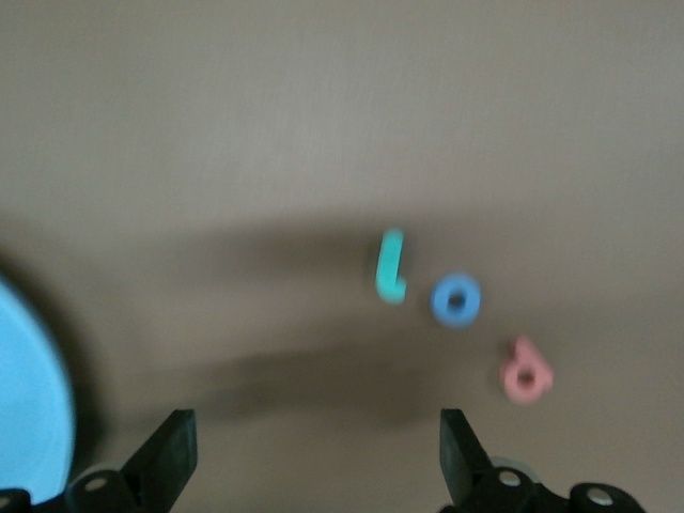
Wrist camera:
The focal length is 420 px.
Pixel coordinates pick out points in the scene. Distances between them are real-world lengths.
Distance, pixel (511, 329) to pixel (470, 248)? Tell me briefly.
Answer:
Just about 5.3 centimeters.
For this image, determine the depth of pixel (470, 248). Tell me briefly.
Answer:
Roughly 22.2 centimeters.
Roughly how far is pixel (72, 33) from pixel (549, 250) in the actual scene? Tell me briefly.
Answer:
Looks like 26.1 centimeters.
How far away does pixel (549, 250) sit from the point where this was shot? Tell me briefly.
Answer:
22.5 centimeters from the camera.
Work out how far pixel (459, 273) is from the camera's viewpoint. Tell me briefly.
Answer:
Approximately 22.4 centimeters.
What's the z-distance of pixel (326, 329) from the camera? Answer in a sentence.
Answer:
It's about 22.4 centimeters away.
